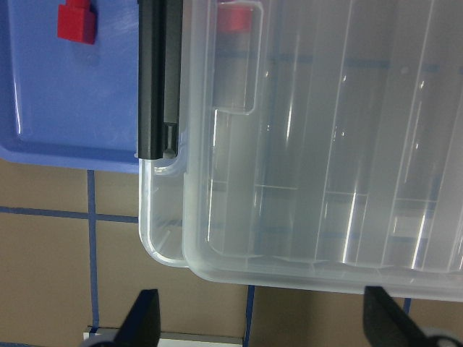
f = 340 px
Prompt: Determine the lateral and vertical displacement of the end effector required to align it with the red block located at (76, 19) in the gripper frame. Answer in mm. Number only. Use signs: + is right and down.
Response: (-200, -213)

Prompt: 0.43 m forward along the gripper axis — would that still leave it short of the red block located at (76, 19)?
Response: no

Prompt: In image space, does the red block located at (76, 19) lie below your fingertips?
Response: no

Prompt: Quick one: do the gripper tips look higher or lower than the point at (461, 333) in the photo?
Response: higher

